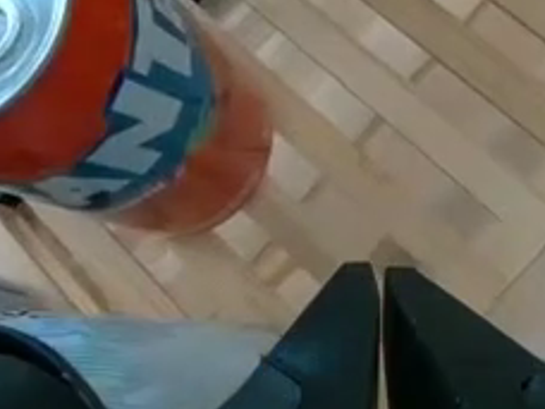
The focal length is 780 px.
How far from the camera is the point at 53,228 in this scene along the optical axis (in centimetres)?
27.9

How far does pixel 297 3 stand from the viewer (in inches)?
10.59

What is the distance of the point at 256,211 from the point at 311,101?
0.043m

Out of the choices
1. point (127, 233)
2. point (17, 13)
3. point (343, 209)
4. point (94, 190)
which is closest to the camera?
point (17, 13)

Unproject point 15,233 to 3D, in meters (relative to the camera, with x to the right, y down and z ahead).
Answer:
(-0.093, 0.010, 0.285)

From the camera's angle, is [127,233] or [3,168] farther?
[127,233]

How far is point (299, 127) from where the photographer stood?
0.851 ft

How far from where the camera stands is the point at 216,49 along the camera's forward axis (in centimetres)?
21.5

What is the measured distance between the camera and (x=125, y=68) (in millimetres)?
162

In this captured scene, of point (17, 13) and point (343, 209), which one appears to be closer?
point (17, 13)

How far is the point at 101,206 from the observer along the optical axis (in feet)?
0.659

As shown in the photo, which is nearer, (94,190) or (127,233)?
(94,190)

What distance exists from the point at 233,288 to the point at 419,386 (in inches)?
6.97

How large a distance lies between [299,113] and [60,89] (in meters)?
0.119

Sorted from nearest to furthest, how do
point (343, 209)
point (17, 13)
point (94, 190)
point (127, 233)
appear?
point (17, 13) → point (94, 190) → point (343, 209) → point (127, 233)

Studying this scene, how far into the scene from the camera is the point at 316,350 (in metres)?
0.078

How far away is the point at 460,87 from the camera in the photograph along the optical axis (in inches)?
9.86

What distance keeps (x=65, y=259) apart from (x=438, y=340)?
217 millimetres

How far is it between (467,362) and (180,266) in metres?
0.195

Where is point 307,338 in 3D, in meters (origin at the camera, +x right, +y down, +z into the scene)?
(0.004, 0.014, 0.081)

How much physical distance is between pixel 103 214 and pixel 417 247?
0.097 metres

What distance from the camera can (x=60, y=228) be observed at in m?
0.278

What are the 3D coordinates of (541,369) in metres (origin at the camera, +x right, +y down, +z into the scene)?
(0.025, 0.016, 0.073)
